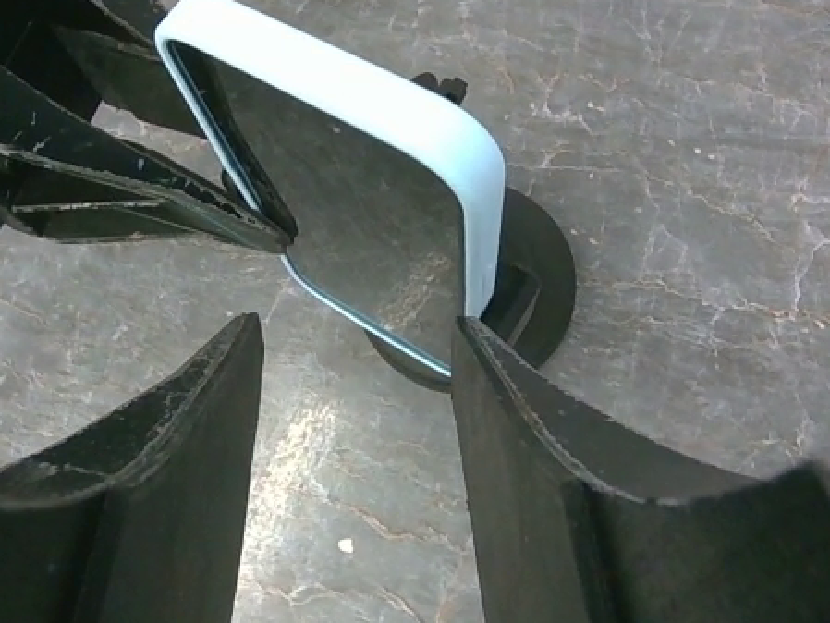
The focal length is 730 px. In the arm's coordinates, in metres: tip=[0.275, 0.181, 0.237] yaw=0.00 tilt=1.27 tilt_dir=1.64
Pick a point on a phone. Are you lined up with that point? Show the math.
Phone: at (379, 176)
Going straight down, the gripper lands at: (466, 450)
Error right in the image ~ 0.009 m, ignoring height (the point only appears left of the landing spot because of the viewpoint)
Error up in the image ~ 0.025 m
Image right, in the arm's axes = (cos(yaw), sin(yaw)) = (cos(0.00), sin(0.00)) = (1.000, 0.000)
Image up, in the arm's axes = (-sin(yaw), cos(yaw)) = (0.000, 1.000)
Move = error right * image right + error up * image up = 0.009 * (1.000, 0.000) + 0.025 * (0.000, 1.000) = (0.009, 0.025) m
New position = tip + move = (0.275, 0.181) + (0.009, 0.025) = (0.284, 0.206) m
Length of the move = sqrt(0.009**2 + 0.025**2) = 0.027 m
Lined up (within 0.02 m)? 0.027 >= 0.02, so no
